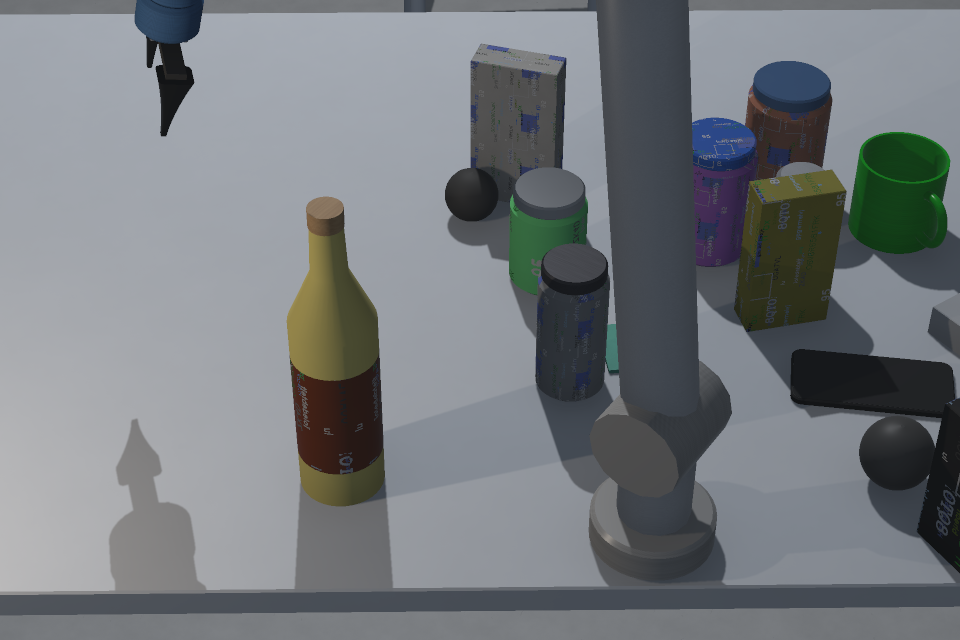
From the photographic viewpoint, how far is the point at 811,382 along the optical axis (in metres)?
1.735

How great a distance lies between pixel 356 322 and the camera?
150.4 centimetres

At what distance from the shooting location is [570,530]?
1.600m

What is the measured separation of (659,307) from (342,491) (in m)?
0.370

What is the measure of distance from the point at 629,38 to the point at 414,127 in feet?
2.724

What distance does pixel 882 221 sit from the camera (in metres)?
1.879

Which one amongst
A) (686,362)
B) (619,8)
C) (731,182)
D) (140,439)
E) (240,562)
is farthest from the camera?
(731,182)

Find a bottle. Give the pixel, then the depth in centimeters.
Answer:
[335, 370], 151.8 centimeters

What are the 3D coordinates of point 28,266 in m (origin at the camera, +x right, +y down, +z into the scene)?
(-0.463, -0.055, 1.881)

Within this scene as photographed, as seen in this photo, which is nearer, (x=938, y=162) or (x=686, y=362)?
(x=686, y=362)

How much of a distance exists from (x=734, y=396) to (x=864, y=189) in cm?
29.5

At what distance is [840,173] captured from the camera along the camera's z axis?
200.7 centimetres

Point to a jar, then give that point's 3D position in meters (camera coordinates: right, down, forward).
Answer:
[544,220], at (0.063, -0.097, 1.782)

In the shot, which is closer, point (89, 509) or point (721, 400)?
point (721, 400)

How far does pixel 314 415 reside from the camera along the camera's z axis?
1.556 metres

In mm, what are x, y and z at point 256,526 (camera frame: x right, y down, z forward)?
(-196, 181, 1603)

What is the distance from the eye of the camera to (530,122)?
6.202 ft

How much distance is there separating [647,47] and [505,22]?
1.002 metres

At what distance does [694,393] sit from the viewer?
1.466 metres
